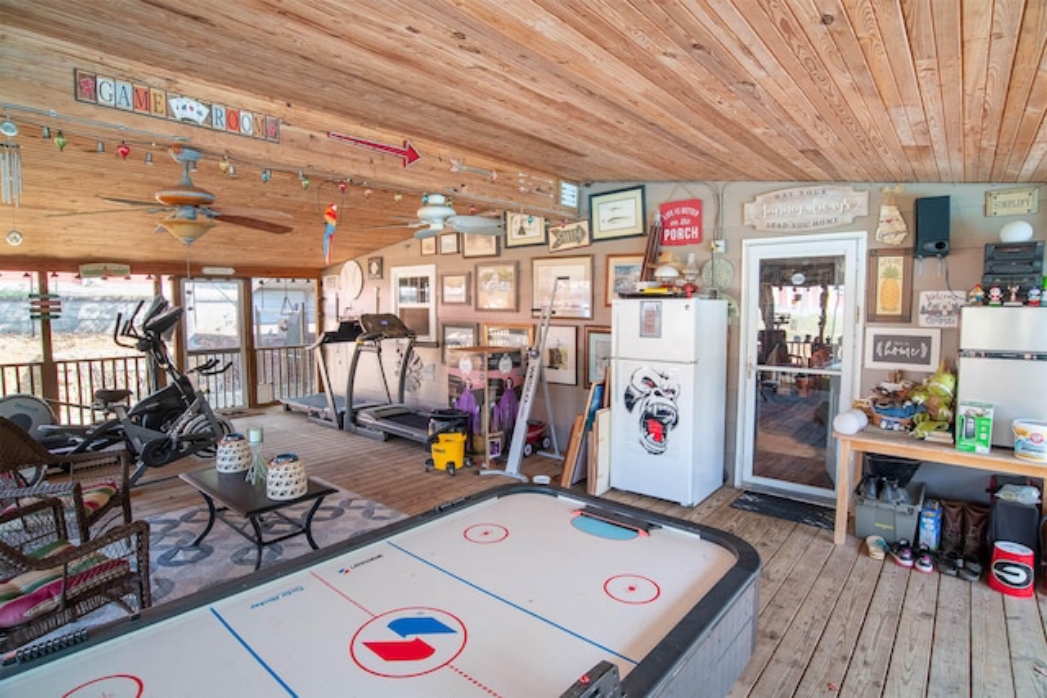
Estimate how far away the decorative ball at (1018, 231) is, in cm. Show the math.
Opposite edges: (999, 232), (1033, 230)
Actual size across the line of sight: about 20.4 cm
Apparent size = sqrt((1033 - 999)^2 + (232 - 230)^2) = 34 px
Focal length: about 560 px
Distance = focal length * actual size / apparent size = 560 * 20.4 / 34 = 336.0 cm
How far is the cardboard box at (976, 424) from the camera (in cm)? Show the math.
Opposite edges: (974, 401), (974, 453)
Actual size across the line of sight: about 29.9 cm
Apparent size = 453 - 401 = 52 px
Distance = focal length * actual size / apparent size = 560 * 29.9 / 52 = 322.0 cm
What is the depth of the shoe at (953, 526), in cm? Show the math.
Opposite edges: (952, 500), (952, 553)
Actual size across the line of sight: about 32.4 cm
Apparent size = 553 - 500 = 53 px
Distance = focal length * actual size / apparent size = 560 * 32.4 / 53 = 342.3 cm
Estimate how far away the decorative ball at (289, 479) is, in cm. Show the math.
Opposite edges: (287, 452), (287, 500)
Actual size across the line of sight: about 27.1 cm
Apparent size = 500 - 452 = 48 px
Distance = focal length * actual size / apparent size = 560 * 27.1 / 48 = 316.2 cm
